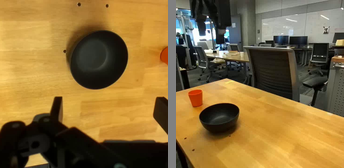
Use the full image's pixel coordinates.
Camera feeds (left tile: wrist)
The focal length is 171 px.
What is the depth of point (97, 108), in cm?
63.2
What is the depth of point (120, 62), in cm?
52.3
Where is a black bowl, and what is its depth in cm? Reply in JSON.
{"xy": [95, 61], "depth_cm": 54.4}
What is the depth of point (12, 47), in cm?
47.9
